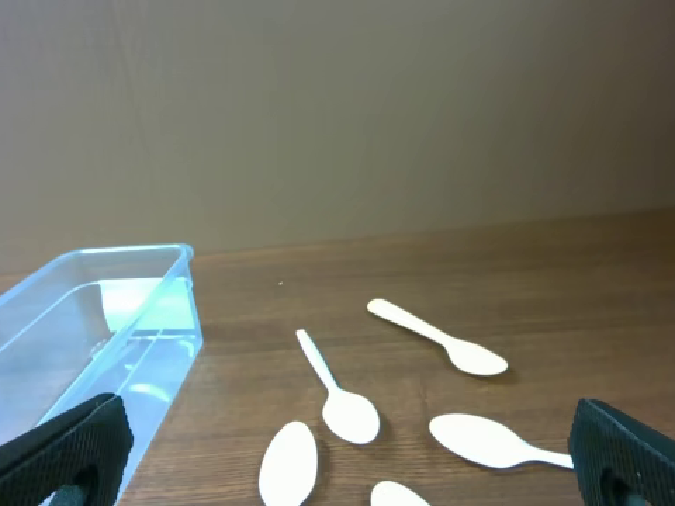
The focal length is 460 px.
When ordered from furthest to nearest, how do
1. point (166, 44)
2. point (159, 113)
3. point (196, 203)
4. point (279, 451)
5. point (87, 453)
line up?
point (196, 203) > point (159, 113) > point (166, 44) > point (279, 451) > point (87, 453)

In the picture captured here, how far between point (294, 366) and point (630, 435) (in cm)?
34.6

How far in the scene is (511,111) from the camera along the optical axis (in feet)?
1.847

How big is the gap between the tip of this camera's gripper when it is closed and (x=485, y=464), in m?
0.237

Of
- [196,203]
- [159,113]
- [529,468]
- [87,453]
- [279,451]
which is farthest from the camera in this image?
[196,203]

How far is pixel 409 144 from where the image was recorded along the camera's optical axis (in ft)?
1.897

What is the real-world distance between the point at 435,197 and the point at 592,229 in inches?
8.34

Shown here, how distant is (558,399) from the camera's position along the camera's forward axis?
33.6 centimetres

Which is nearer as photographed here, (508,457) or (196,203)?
(508,457)

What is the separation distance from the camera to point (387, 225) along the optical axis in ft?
2.058

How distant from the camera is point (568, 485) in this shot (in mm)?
274

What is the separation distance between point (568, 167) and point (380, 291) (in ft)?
1.045

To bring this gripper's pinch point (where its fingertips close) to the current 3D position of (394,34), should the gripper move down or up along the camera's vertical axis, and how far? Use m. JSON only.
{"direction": "up", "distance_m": 0.286}

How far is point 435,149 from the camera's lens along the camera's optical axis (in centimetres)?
58.2

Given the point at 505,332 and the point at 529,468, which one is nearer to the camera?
the point at 529,468

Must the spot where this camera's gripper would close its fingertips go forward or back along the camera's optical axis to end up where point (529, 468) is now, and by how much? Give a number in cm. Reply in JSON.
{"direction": "forward", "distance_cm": 19.2}

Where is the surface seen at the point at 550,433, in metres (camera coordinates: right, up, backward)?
(0.147, -0.125, -0.310)

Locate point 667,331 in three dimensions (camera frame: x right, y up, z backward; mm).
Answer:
(293, -69, -394)

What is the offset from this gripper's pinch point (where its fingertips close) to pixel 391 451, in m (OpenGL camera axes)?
(0.035, -0.101, -0.215)

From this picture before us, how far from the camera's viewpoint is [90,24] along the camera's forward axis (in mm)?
510

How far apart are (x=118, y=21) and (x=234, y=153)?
0.188m

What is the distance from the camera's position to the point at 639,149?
589mm

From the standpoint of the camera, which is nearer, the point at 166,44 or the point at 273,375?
the point at 273,375

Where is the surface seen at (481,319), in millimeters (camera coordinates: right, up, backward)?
(140, -65, -438)

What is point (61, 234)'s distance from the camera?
62.2cm

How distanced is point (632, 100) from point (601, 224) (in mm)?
160

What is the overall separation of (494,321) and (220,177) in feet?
1.236
